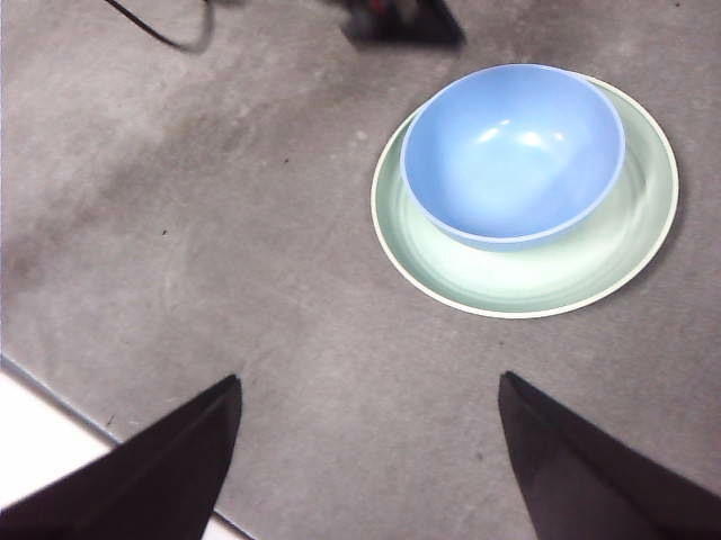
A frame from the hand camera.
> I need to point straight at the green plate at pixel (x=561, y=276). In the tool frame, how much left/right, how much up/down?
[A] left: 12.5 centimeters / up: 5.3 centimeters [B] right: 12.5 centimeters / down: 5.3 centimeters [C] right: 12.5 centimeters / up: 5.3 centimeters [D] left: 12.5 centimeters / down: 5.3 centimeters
B
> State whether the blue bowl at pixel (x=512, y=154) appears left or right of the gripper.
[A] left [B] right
B
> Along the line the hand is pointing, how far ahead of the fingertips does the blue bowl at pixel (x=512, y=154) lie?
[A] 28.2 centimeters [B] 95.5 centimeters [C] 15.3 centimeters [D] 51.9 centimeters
A
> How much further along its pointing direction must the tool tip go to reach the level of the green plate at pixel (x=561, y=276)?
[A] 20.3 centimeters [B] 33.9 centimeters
A
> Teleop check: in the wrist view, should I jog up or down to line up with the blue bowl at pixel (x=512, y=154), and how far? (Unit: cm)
Up: 1.4 centimeters
